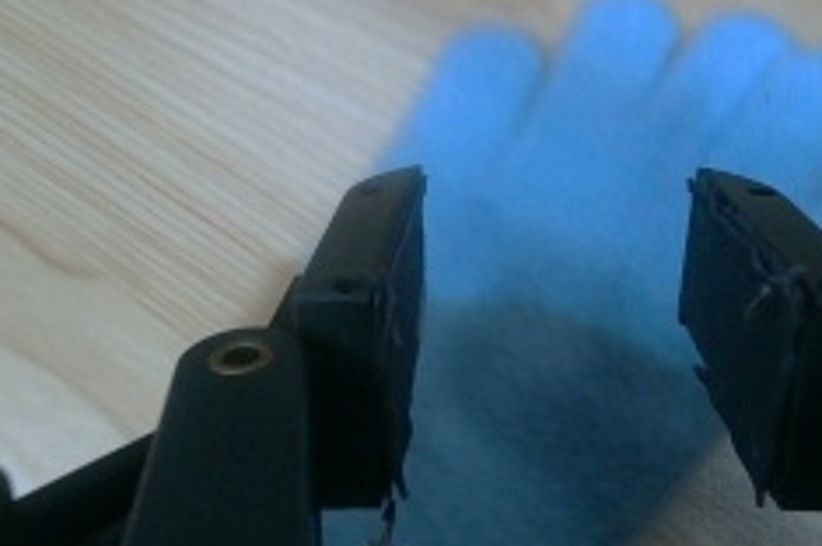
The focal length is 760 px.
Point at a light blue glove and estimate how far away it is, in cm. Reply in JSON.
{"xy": [568, 425], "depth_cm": 12.0}
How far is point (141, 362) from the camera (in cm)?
12.8
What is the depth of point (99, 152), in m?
0.145
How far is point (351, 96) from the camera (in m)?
0.148
